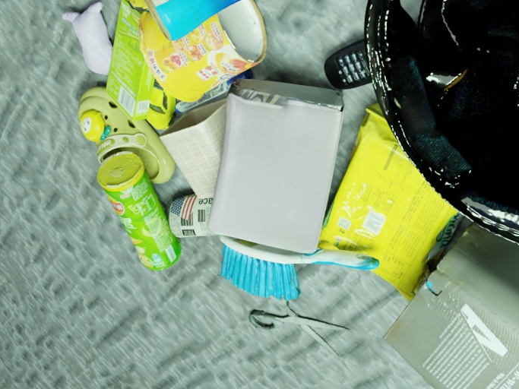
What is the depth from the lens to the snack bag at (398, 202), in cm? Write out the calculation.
Opposite edges: (391, 129), (321, 248)
True size parallel to the image plane ≈ 17.1 cm
Size in pixels = √((391 - 321)² + (248 - 129)²) = 138 px
Focal length ≈ 700 px
Depth = focal length × true size / size in pixels = 700 × 17.1 / 138 = 86.7 cm
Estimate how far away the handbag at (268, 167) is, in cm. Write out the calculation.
Opposite edges: (290, 83), (265, 246)
True size parallel to the image plane ≈ 20.7 cm
Size in pixels = √((290 - 265)² + (246 - 83)²) = 165 px
Depth = focal length × true size / size in pixels = 700 × 20.7 / 165 = 87.8 cm
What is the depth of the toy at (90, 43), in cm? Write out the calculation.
Opposite edges: (84, 10), (106, 75)
True size parallel to the image plane ≈ 10.2 cm
Size in pixels = √((106 - 84)² + (75 - 10)²) = 69 px
Depth = focal length × true size / size in pixels = 700 × 10.2 / 69 = 103.5 cm
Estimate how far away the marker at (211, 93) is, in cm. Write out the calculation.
Opposite edges: (175, 110), (253, 75)
True size parallel to the image plane ≈ 12.0 cm
Size in pixels = √((253 - 175)² + (110 - 75)²) = 85 px
Depth = focal length × true size / size in pixels = 700 × 12.0 / 85 = 98.8 cm
